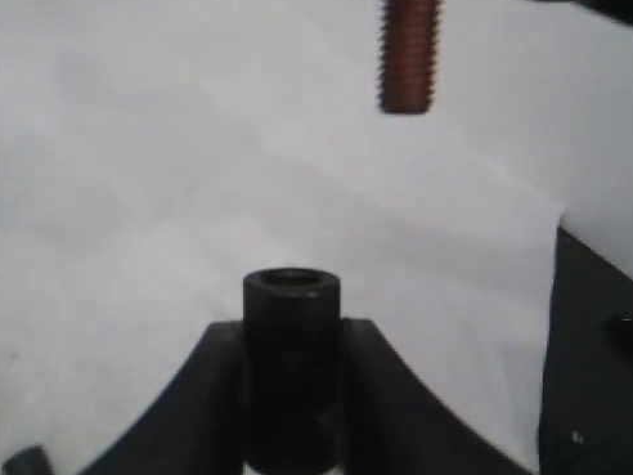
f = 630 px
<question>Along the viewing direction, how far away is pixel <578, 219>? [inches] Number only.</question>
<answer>24.8</answer>
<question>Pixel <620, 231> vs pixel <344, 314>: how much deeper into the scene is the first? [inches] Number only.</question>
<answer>7.2</answer>
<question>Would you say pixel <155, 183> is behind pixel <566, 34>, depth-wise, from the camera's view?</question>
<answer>No.</answer>
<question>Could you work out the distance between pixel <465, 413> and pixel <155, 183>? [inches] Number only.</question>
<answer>9.9</answer>
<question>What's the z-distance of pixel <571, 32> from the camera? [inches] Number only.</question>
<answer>21.1</answer>
